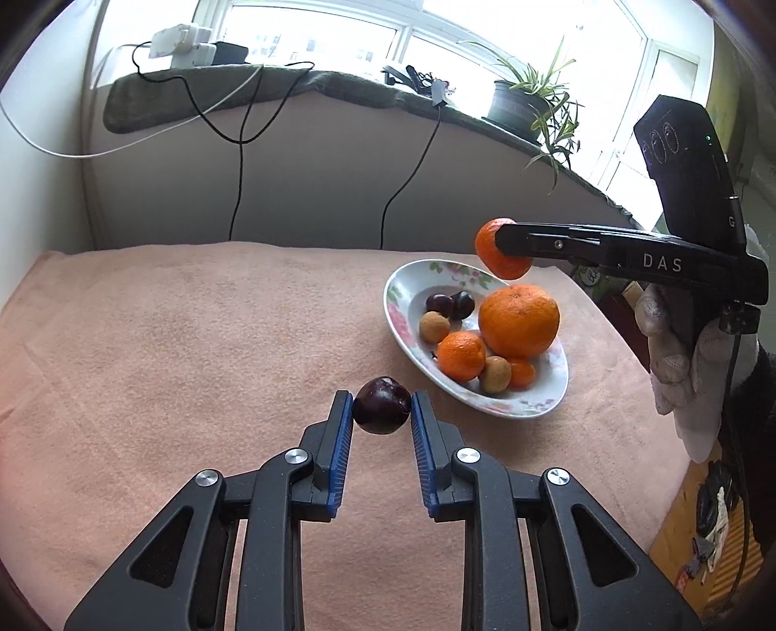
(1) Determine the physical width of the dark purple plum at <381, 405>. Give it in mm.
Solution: 22 millimetres
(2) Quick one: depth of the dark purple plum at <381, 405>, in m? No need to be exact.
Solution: 0.11 metres
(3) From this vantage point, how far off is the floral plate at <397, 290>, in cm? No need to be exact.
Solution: 25 centimetres
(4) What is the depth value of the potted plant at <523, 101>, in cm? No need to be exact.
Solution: 41 centimetres
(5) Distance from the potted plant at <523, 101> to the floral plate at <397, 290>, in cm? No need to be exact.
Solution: 51 centimetres
